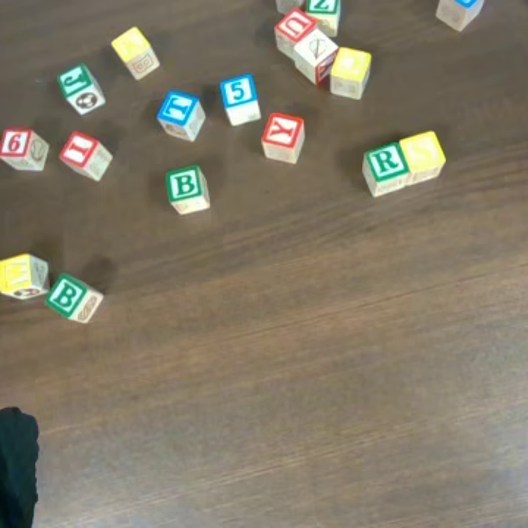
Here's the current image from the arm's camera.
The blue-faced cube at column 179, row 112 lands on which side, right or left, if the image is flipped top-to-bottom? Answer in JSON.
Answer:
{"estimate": "left"}
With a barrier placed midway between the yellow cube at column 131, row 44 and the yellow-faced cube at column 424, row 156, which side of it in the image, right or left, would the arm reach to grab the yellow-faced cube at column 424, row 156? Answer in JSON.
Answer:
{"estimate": "right"}
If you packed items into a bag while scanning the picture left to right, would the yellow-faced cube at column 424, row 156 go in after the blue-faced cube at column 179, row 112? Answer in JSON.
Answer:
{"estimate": "yes"}
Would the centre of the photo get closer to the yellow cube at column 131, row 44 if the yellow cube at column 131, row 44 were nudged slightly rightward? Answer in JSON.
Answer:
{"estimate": "yes"}
